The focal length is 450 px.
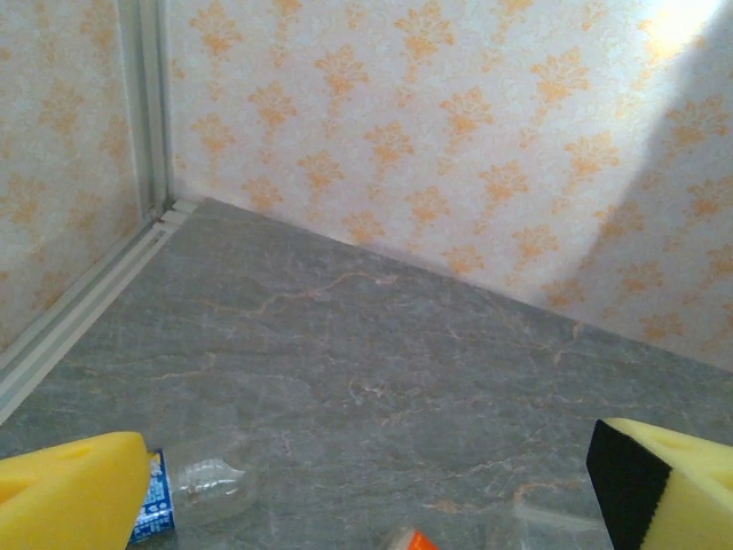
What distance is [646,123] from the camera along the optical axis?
17.85 inches

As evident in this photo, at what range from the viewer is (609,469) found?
85 mm

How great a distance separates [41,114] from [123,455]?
445mm

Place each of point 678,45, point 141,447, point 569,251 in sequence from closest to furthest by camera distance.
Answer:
point 141,447 < point 678,45 < point 569,251

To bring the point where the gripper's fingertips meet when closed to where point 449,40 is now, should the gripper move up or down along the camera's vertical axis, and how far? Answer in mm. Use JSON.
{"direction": "up", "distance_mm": 269}

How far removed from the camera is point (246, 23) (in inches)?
18.75

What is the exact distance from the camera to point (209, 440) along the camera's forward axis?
34.5 cm

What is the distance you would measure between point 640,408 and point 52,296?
0.703 m

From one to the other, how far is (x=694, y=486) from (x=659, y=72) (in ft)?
1.592

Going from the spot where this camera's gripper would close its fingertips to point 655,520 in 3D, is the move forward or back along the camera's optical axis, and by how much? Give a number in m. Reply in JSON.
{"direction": "back", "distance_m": 0.022}

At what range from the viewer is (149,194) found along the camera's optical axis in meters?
0.612

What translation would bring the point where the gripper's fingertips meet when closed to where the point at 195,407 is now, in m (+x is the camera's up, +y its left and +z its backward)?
(-0.086, 0.154, -0.319)

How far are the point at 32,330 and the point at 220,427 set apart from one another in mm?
233

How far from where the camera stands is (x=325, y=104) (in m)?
0.514

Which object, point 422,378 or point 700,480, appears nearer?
point 700,480

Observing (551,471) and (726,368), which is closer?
(551,471)

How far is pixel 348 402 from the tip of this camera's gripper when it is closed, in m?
0.373

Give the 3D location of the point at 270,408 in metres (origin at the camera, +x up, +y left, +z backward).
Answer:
(-0.127, 0.086, -0.430)

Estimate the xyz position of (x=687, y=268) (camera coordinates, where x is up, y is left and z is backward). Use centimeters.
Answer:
(0.9, -40.1, -54.7)

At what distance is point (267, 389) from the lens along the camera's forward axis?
44.4 cm

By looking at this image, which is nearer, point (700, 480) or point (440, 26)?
point (700, 480)

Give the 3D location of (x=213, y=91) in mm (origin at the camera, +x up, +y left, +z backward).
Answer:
(220, 175, -532)

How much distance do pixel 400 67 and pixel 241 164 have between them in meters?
0.242

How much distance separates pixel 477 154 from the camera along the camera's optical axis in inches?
20.18

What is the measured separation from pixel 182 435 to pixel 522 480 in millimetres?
324

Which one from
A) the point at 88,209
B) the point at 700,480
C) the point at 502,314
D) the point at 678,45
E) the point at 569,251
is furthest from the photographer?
the point at 502,314

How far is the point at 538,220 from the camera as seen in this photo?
1.801ft
